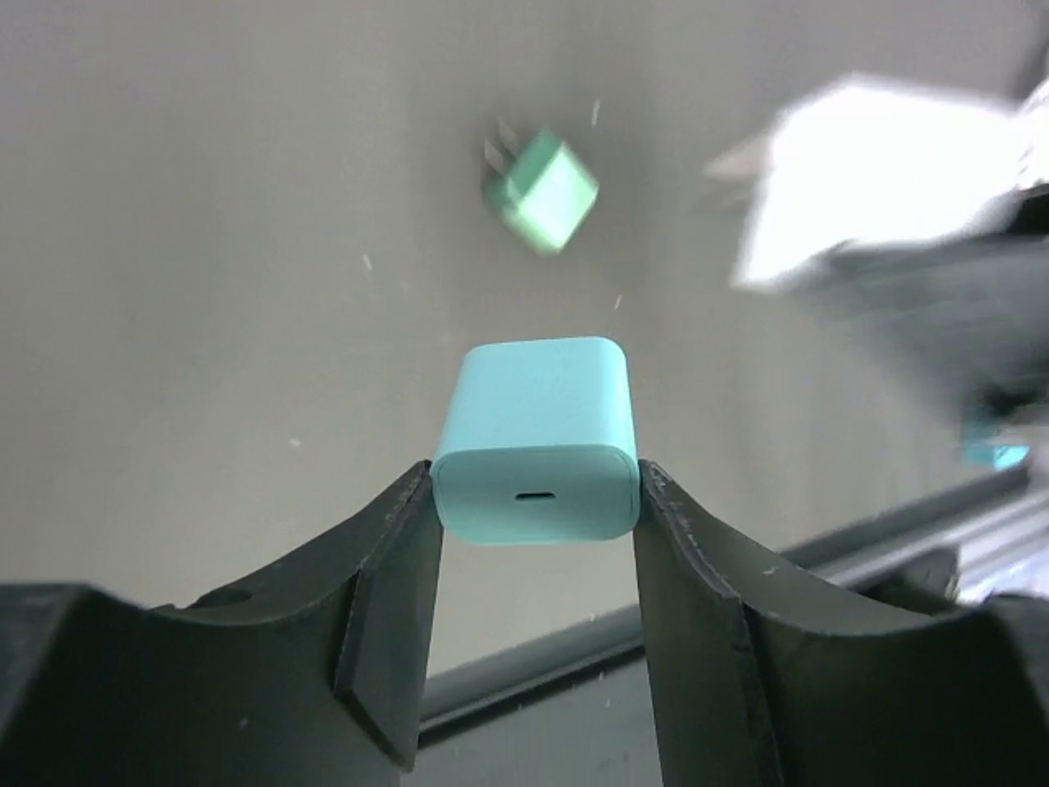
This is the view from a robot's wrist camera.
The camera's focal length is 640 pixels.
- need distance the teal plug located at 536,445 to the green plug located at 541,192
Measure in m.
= 0.220
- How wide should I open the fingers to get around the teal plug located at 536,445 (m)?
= 0.040
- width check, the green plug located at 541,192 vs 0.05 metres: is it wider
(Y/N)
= Y
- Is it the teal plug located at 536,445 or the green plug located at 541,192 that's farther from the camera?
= green plug
